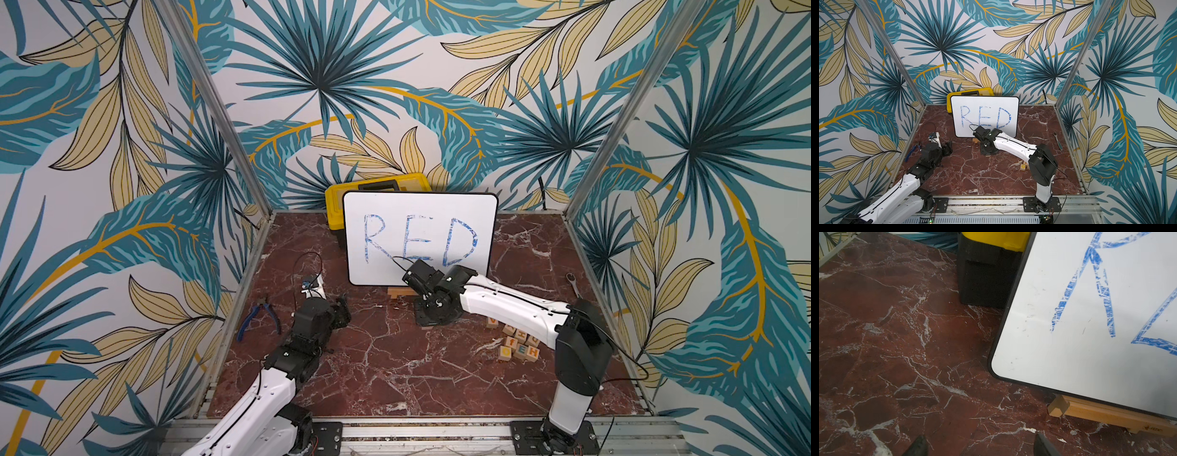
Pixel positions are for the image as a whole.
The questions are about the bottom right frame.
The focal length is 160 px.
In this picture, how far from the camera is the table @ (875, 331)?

around 9.6 inches

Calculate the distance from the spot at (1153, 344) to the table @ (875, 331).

around 15.6 inches

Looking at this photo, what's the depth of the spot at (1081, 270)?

around 6.8 inches

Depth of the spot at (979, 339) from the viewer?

around 12.2 inches

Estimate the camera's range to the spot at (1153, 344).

around 8.9 inches

